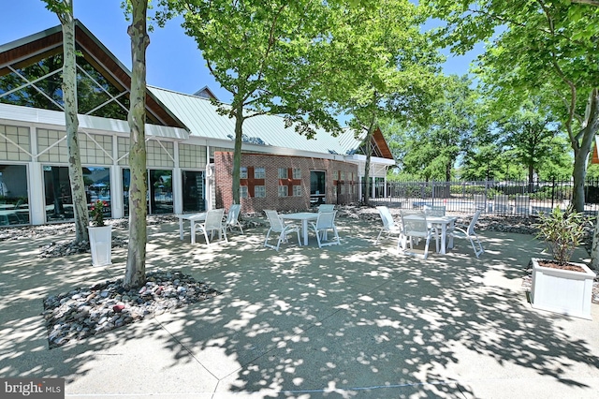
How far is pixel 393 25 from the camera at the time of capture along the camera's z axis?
14477 mm

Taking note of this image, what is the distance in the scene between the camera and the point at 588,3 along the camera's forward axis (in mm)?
3945

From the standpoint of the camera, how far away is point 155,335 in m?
3.21

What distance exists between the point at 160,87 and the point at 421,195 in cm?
2446

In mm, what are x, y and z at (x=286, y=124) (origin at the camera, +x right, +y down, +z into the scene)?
(-578, -3448, 13055)

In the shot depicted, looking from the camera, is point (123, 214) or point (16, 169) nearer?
point (16, 169)

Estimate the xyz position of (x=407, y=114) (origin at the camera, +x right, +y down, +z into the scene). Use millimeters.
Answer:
(6597, -5169, 17406)

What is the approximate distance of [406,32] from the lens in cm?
1545

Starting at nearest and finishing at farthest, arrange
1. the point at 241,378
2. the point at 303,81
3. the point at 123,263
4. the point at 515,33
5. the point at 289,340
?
the point at 241,378 → the point at 289,340 → the point at 123,263 → the point at 515,33 → the point at 303,81

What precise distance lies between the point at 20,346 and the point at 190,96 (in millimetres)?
16850

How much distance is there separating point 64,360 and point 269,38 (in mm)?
8976

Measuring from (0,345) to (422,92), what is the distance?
59.9 feet

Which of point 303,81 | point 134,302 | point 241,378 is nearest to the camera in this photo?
point 241,378

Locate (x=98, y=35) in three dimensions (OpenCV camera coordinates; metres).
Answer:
(-7.85, -6.42, 11.15)

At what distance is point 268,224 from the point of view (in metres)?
12.0

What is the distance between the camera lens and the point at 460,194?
33938 mm

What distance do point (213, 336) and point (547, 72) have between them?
10.7 meters

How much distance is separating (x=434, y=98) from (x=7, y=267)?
62.0 ft

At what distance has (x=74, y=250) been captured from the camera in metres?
6.94

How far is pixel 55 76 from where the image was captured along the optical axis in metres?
10.4

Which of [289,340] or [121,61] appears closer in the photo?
[289,340]

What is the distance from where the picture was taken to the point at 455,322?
3.51 metres

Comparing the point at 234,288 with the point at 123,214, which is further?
the point at 123,214
